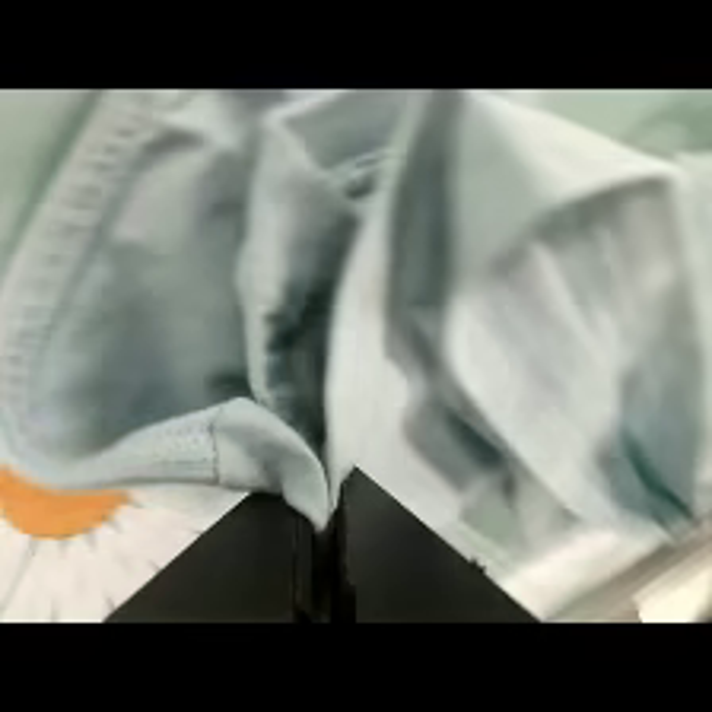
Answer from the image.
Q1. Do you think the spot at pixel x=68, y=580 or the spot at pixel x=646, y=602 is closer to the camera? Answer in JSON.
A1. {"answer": "spot at pixel x=68, y=580"}

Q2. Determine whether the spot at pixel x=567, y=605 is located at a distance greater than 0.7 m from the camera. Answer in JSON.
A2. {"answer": false}

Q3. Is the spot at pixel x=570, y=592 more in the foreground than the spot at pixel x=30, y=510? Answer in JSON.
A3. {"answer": false}

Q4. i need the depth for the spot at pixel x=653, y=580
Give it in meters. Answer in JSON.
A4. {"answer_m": 0.474}

